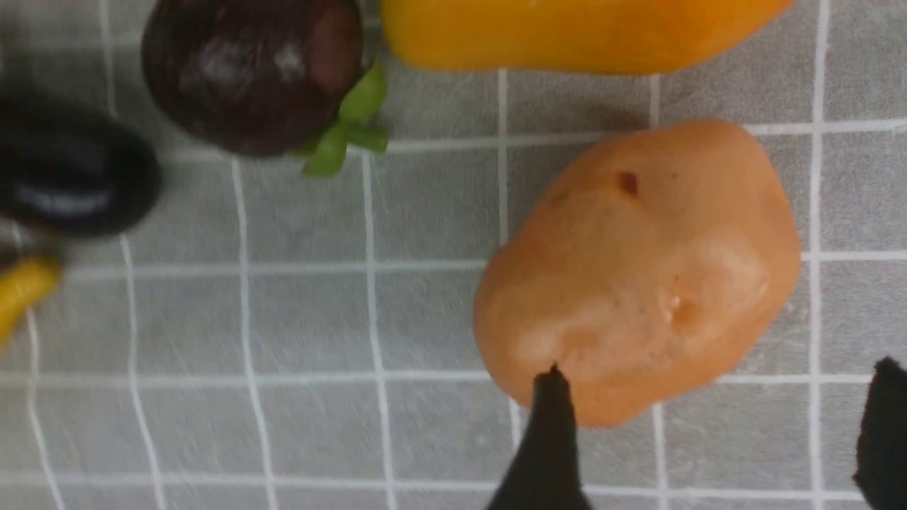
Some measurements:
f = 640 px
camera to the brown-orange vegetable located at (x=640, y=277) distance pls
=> 0.152 m
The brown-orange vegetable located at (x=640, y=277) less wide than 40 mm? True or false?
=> false
